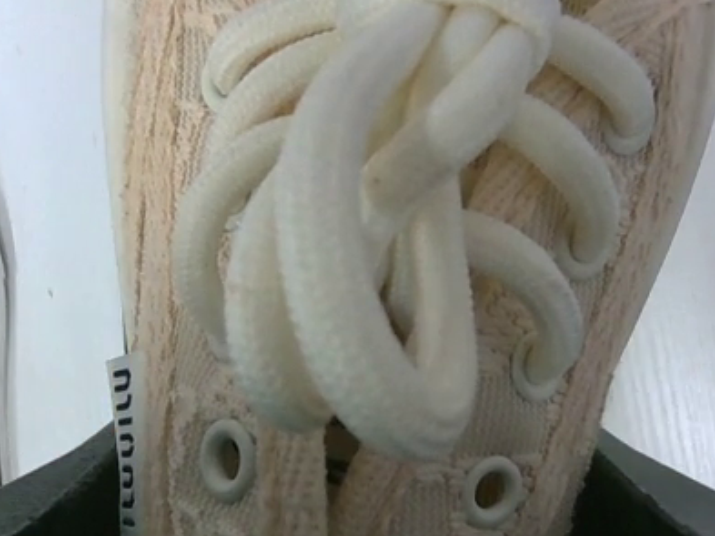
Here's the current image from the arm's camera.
Q1. The surface at column 544, row 397 is it farther from camera than the surface at column 404, row 366? Return a boolean.
A1. true

Q2. Estimate the distance between the camera and the surface at column 603, row 246. Measure in centimetres. No need to be exact. Don't use digits.
A2. eight centimetres

Q3. Let me know the depth of the surface at column 643, row 99. Measure in centimetres. No need to be exact. Don't use digits.
A3. eight centimetres

Q4. Find the distance between the surface at column 404, row 366 and the surface at column 603, row 246. Measure in centimetres. No need to be exact. Don't use digits.
A4. three centimetres

Q5. how far away is the surface at column 366, row 284 from the camera in this shot
Measure in centimetres. No need to be exact. Don't use digits.
A5. six centimetres

Q6. Looking at this photo, what's the depth of the surface at column 257, row 99, in centimetres? No need to be exact. Don't use digits.
A6. eight centimetres

Q7. What is the true 3D distance from the surface at column 257, row 99 to the surface at column 643, row 99, in centimetres? No need to be exact. Don't use digits.
A7. four centimetres

